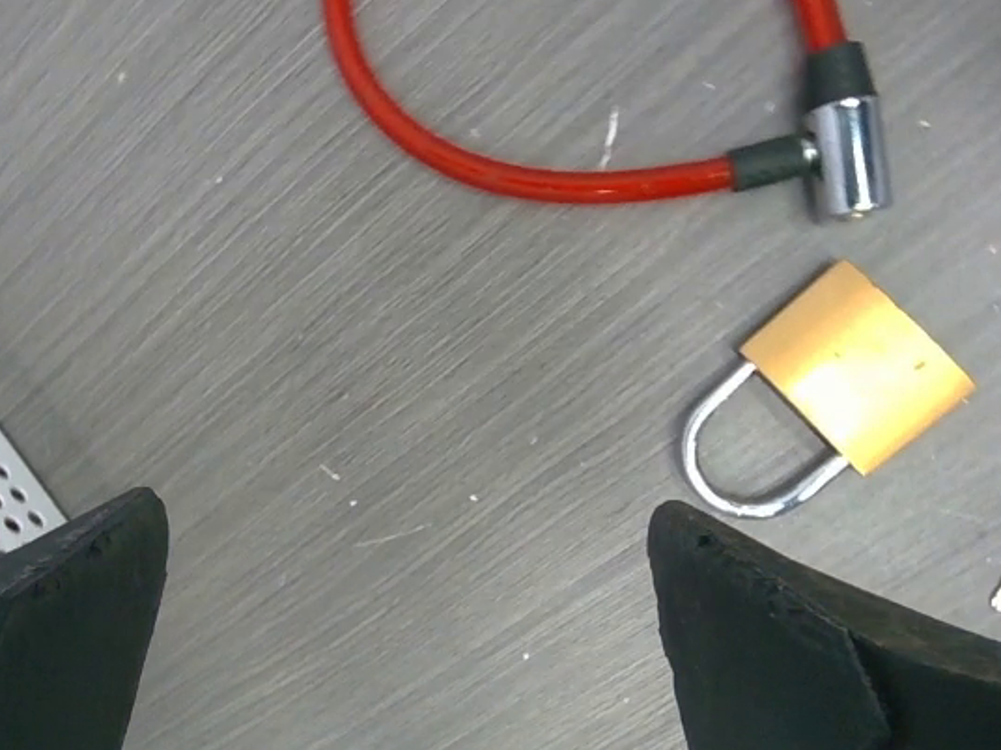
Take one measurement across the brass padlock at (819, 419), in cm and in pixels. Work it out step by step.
True span ≈ 6.6 cm
Endpoints: (748, 337), (866, 473)
Apparent span = sqrt((866 - 748)^2 + (473 - 337)^2) = 180 px
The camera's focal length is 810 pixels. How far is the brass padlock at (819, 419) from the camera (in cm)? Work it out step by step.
Distance = focal length * true span / apparent span = 810 * 6.6 / 180 = 29.7 cm
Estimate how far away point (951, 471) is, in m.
0.303
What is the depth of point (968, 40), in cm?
29.0
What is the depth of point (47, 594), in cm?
10.1
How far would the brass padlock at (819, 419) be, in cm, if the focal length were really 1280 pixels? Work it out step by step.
Distance = focal length * true span / apparent span = 1280 * 6.6 / 180 = 46.9 cm
